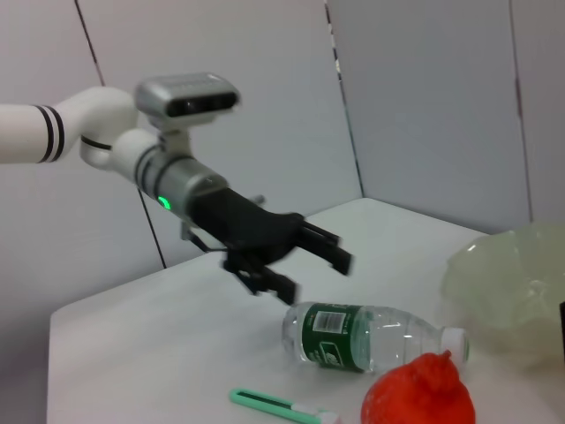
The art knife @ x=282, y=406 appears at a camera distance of 19.2 in.
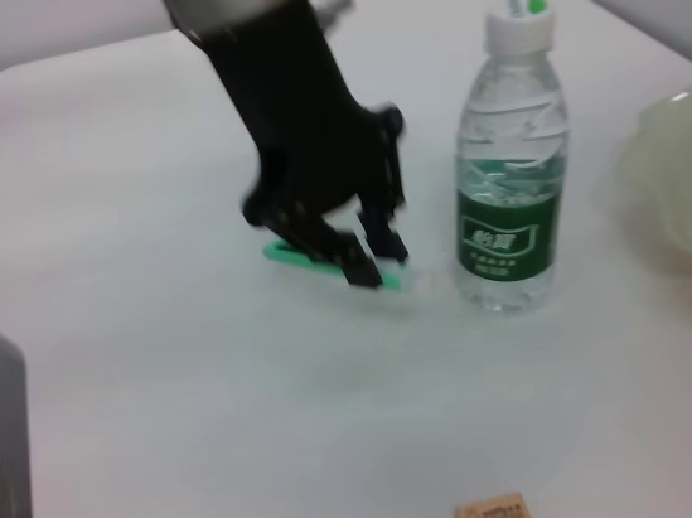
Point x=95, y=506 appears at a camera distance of 15.1 in.
